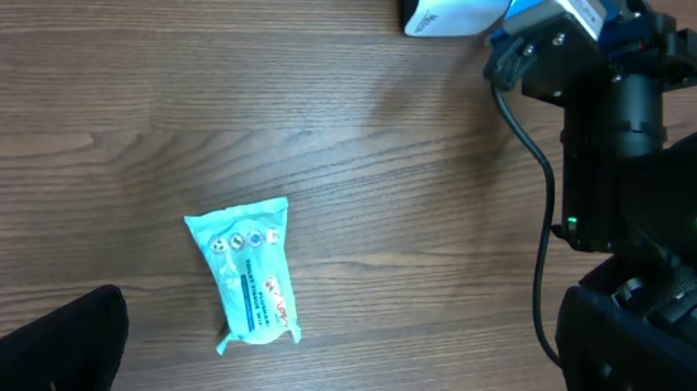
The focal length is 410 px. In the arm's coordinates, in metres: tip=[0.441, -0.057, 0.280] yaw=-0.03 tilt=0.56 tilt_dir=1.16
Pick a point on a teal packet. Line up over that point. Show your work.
Teal packet: at (239, 232)
Spot straight below the gripper: (264, 220)
Gap right in the picture: about -0.021 m
Gap up in the picture: about -0.011 m
Picture right, in the arm's axes = (cos(yaw), sin(yaw)) = (cos(-0.03), sin(-0.03)) = (1.000, -0.030)
Picture up, in the arm's axes = (-sin(yaw), cos(yaw)) = (0.030, 1.000)
Move = gap right * picture right + gap up * picture up = -0.021 * (1.000, -0.030) + (-0.011) * (0.030, 1.000) = (-0.021, -0.010) m
Target = tip + move = (0.441, -0.057) + (-0.021, -0.010) = (0.420, -0.067) m
Distance to move = sqrt((-0.021)^2 + (-0.010)^2) = 0.023 m
Lined up before the move (within 0.02 m)? 0.023 >= 0.02, so no
